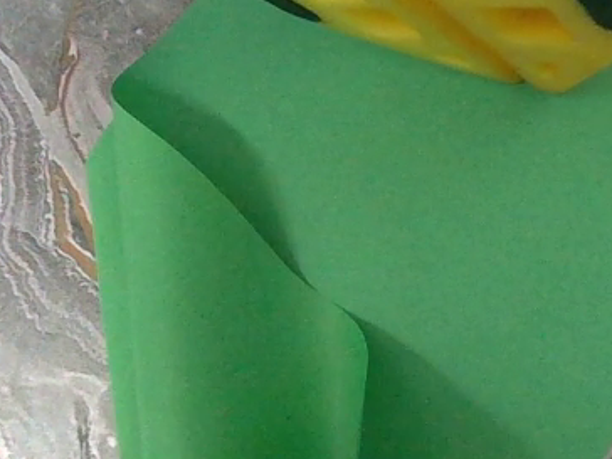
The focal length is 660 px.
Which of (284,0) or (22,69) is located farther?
(22,69)

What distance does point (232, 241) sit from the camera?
0.347ft

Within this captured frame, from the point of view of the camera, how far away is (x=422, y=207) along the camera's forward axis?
103mm

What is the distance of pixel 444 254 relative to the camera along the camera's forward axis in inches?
3.93

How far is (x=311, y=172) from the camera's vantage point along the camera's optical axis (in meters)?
0.109

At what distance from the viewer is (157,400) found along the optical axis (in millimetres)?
99

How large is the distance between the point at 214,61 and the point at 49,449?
71mm

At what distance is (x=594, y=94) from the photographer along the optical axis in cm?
10.2

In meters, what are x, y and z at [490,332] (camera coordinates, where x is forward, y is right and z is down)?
(0.095, 0.027, 0.015)

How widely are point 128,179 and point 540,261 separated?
2.67 inches

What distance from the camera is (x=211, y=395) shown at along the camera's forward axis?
98 millimetres

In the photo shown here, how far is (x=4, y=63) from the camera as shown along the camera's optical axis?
130 mm

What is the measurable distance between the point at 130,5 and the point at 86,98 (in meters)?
0.020

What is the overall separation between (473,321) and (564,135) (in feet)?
0.107

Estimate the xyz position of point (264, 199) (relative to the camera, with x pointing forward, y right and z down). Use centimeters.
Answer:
(10.9, -0.7, -0.5)

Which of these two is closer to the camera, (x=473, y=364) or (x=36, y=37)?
(x=473, y=364)

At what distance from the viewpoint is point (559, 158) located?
100 mm

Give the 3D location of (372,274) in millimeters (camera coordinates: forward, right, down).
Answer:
(102, 10, 7)

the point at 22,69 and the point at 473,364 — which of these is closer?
the point at 473,364

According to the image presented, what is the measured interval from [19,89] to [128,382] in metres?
0.060

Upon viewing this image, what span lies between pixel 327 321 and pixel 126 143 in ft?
0.151
